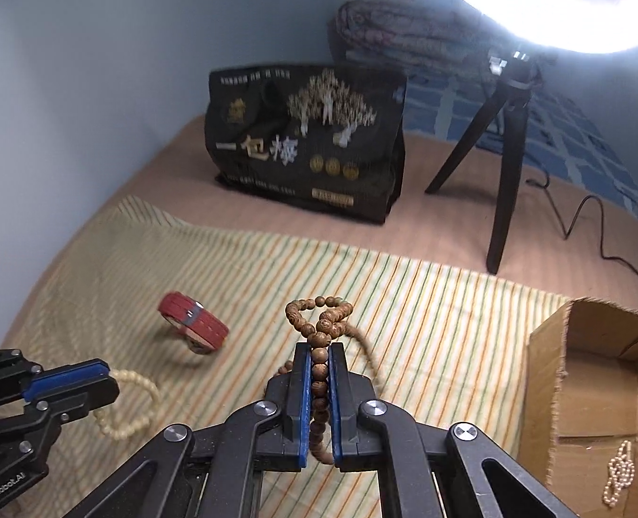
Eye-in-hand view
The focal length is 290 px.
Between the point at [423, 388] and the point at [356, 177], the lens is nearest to the point at [423, 388].
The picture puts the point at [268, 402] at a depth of 7.8 centimeters.
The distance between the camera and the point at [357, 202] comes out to 28.7 centimeters.
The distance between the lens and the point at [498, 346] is 19.2 centimeters.
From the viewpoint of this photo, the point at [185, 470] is 5.2 centimeters away.
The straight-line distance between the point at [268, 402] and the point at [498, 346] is 19.7 centimeters.
